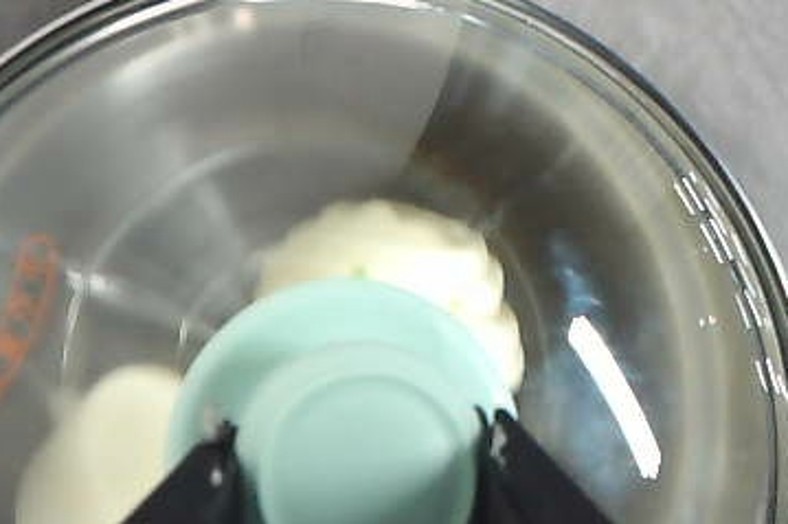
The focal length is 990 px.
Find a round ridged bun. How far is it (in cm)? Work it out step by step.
Pixel: (400, 257)
Edge pixels: (290, 230), (515, 316)
Apparent size = √((515 − 290)² + (316 − 230)²) = 241 px
Actual size ≈ 4.6 cm
Depth = focal length × actual size ÷ apparent size = 990 × 4.6 ÷ 241 = 18.9 cm
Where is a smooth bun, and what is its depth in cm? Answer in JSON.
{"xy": [91, 463], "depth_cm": 18.1}
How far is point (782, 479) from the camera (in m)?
0.16
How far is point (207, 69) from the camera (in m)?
0.17
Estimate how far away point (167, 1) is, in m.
0.16
